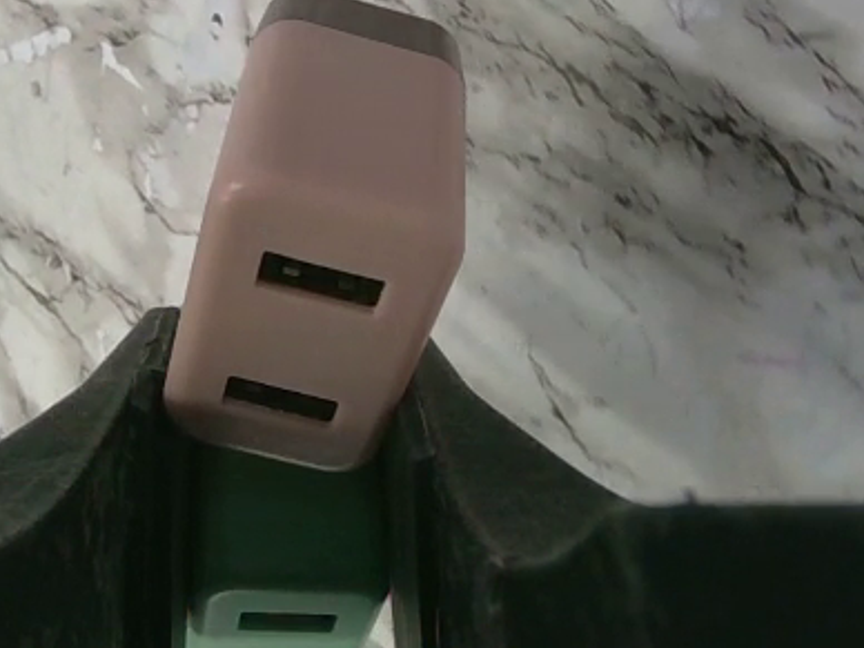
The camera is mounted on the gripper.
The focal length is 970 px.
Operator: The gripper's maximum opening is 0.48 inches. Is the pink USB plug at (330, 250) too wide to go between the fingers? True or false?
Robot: true
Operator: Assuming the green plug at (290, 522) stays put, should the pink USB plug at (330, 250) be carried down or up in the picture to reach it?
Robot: down
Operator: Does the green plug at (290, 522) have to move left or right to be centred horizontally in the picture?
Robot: right
